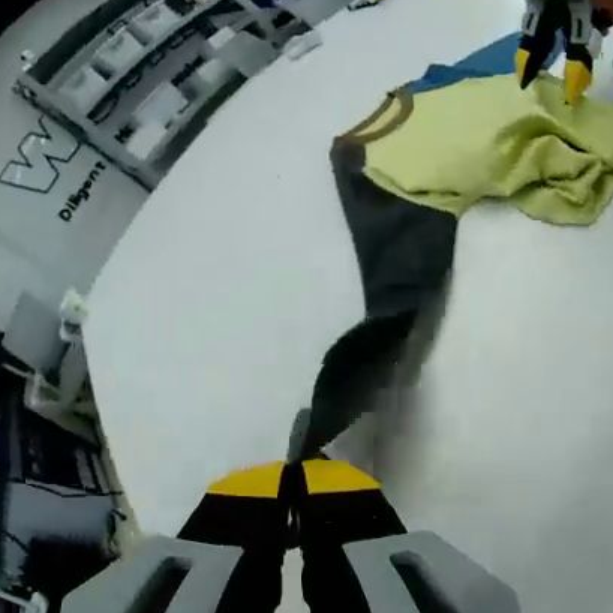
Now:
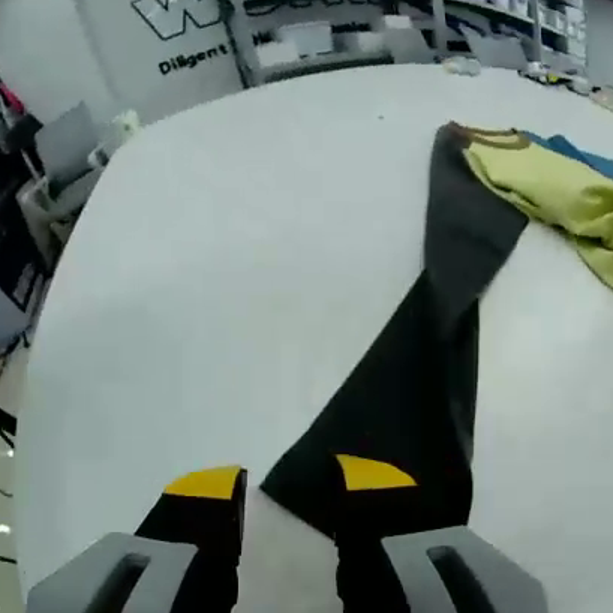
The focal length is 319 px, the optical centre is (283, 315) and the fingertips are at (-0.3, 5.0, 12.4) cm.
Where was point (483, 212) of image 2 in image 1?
[413, 237]
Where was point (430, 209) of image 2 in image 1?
[362, 267]
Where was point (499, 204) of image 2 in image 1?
[424, 213]
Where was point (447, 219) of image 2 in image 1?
[384, 280]
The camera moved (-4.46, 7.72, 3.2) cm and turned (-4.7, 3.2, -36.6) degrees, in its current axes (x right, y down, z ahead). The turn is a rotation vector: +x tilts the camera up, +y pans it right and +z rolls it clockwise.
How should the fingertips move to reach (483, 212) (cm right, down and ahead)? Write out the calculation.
Same point in image 1: (413, 237)
Lens distortion: too large to triangulate
Estimated depth ≈ 21.8 cm
Right of the camera ≈ 16.7 cm
Down from the camera ≈ -8.6 cm
From the fingertips = (right, down, depth) - fingertips = (16.7, -8.6, 21.8) - (-0.3, 5.0, 12.4) = (17.0, -13.6, 9.4) cm
Between the fingers? no
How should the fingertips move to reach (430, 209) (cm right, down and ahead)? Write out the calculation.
Same point in image 1: (362, 267)
Lens distortion: too large to triangulate
Estimated depth ≈ 23.0 cm
Right of the camera ≈ 12.1 cm
Down from the camera ≈ -8.7 cm
From the fingertips = (right, down, depth) - fingertips = (12.1, -8.7, 23.0) - (-0.3, 5.0, 12.4) = (12.4, -13.7, 10.6) cm
Between the fingers? no
